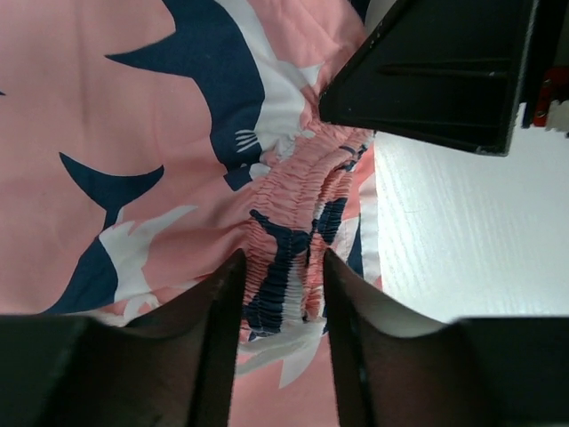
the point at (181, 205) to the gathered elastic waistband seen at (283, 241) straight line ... 0.052 m.
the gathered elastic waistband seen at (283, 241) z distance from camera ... 0.160 m.
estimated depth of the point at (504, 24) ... 0.098 m.
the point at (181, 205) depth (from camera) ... 0.164 m.
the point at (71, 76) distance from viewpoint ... 0.153 m.
